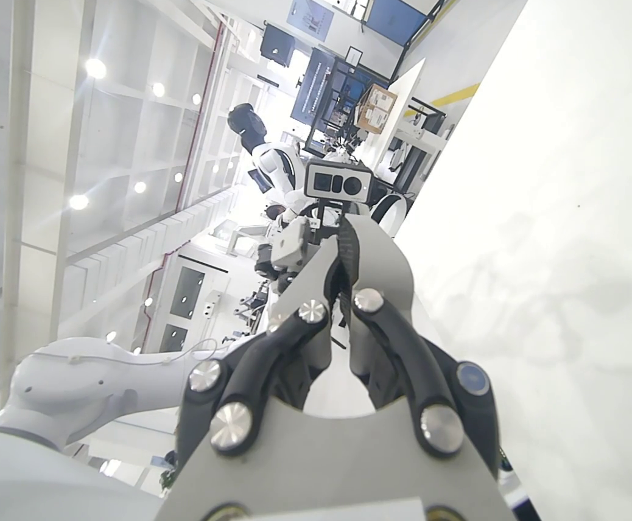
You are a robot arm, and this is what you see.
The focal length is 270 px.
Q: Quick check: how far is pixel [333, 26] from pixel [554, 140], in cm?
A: 449cm
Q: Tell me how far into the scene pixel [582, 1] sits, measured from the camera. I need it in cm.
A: 23cm
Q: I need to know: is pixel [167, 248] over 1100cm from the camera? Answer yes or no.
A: no
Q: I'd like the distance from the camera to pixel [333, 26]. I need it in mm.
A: 3444mm
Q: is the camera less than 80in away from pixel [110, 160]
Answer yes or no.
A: no
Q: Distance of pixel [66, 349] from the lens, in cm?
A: 47cm
